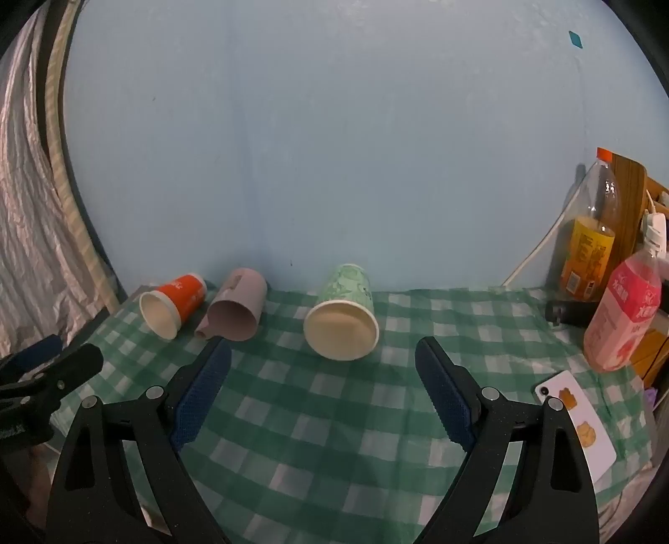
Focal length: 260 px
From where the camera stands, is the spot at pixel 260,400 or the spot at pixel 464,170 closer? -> the spot at pixel 260,400
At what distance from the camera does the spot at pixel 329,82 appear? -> 27.3 centimetres
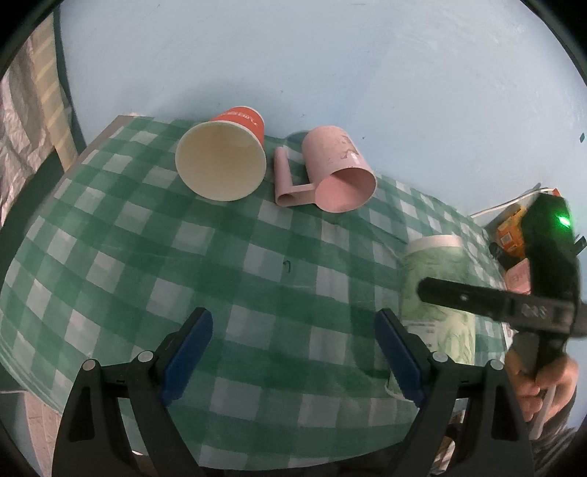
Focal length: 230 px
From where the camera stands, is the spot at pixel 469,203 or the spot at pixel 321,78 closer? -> the spot at pixel 321,78
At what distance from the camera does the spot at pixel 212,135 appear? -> 17.3 centimetres
